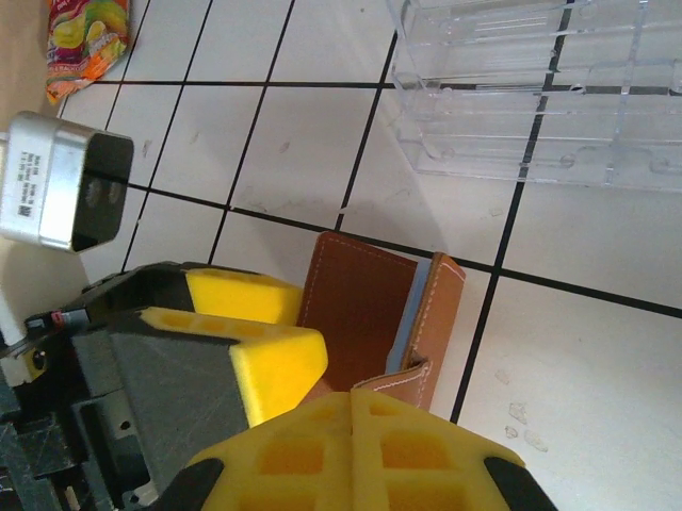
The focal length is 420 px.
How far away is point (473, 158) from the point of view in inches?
9.07

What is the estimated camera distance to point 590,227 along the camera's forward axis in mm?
197

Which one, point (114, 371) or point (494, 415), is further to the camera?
point (494, 415)

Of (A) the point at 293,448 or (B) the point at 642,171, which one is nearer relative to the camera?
(A) the point at 293,448

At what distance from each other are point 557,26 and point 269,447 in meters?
0.252

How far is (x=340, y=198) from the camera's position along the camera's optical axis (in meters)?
0.268

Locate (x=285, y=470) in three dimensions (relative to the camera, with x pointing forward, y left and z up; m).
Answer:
(0.072, 0.010, -0.036)

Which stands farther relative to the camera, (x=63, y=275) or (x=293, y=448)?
(x=63, y=275)

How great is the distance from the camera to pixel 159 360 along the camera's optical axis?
4.81 inches

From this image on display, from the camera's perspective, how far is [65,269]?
0.538 feet

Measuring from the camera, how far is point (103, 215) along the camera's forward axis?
159mm

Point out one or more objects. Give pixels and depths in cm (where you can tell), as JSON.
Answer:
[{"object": "worktop", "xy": [288, 138], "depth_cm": 29.9}, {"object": "brown card holder", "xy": [361, 303]}]

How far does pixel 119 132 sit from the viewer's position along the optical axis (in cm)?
40.5

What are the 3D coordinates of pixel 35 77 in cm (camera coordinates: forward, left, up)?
(51.6, 37.8, 22.7)

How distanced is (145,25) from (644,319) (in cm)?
48.4

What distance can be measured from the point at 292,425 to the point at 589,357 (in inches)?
6.53

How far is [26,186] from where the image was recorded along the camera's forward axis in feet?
0.437

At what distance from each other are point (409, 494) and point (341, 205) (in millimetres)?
220
